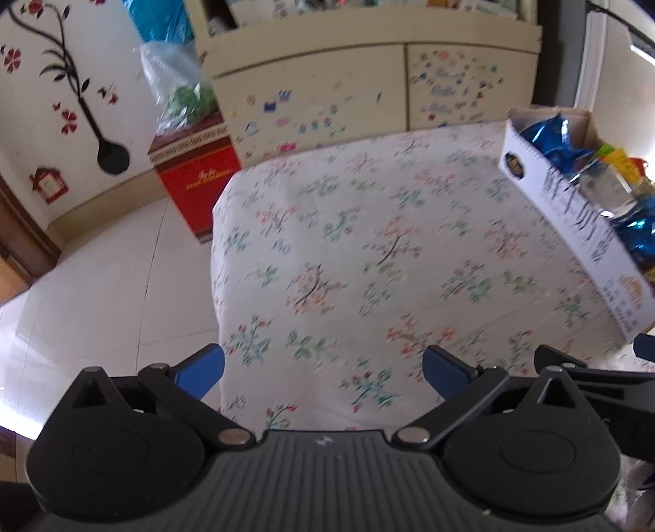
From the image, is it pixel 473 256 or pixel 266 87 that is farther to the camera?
pixel 266 87

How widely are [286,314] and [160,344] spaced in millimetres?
490

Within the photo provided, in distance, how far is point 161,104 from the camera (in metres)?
0.528

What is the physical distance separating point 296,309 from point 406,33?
0.389 metres

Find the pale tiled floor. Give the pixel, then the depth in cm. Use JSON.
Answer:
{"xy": [102, 307], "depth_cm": 69.6}

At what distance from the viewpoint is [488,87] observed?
15.05 inches

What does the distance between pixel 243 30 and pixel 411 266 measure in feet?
1.141

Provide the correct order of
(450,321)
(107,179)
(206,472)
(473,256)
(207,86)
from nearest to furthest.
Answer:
(206,472), (450,321), (473,256), (207,86), (107,179)

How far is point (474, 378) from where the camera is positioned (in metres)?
0.088

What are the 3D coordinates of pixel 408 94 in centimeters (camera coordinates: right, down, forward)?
(12.6, -27.0, 38.8)

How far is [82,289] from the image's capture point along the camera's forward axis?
76.0 centimetres

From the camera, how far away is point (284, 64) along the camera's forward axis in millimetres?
330

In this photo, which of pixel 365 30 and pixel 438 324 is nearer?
pixel 438 324

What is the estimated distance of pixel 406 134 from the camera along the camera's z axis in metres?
0.431

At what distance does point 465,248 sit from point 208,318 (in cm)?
53.6

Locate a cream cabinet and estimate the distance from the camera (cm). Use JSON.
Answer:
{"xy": [327, 94], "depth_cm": 37.4}

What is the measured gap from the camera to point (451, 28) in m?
0.303

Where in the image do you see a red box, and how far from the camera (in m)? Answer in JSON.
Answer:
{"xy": [197, 179], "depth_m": 0.620}

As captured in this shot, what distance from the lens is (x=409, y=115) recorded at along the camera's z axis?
1.364 feet

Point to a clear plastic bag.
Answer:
(179, 86)

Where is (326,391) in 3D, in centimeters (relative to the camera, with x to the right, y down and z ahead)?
(0.2, 8.6, 21.4)
